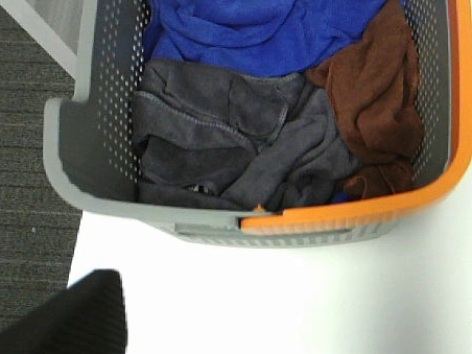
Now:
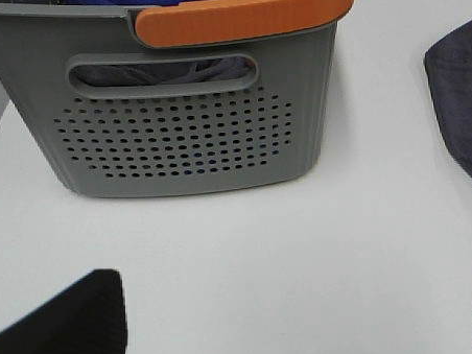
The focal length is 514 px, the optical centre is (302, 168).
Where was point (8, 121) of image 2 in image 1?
hidden
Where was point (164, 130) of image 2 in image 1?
hidden
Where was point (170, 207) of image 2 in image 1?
[260, 257]
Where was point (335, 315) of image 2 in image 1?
out of view
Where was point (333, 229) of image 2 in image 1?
[408, 297]
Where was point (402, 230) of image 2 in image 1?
out of view
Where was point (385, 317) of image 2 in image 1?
out of view
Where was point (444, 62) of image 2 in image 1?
out of view
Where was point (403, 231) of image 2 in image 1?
out of view
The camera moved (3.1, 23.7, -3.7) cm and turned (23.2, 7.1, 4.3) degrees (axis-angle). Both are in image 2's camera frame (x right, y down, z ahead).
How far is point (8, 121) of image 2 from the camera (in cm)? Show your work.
Same point in image 1: hidden, so can't triangulate
Depth by eye ≈ 50.3 cm
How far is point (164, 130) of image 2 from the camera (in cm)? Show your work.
Same point in image 1: hidden, so can't triangulate
Depth by eye ≈ 38.0 cm
